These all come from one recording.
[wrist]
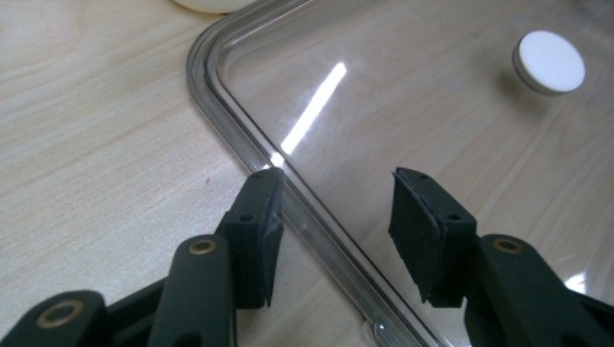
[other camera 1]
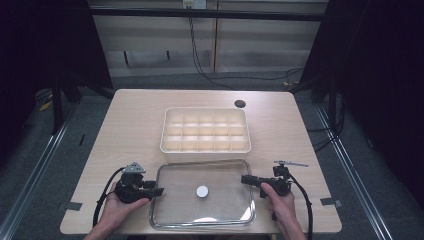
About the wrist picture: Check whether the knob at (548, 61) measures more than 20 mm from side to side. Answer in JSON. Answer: {"answer": true}
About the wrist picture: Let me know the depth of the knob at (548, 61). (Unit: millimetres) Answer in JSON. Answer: {"answer_mm": 164}
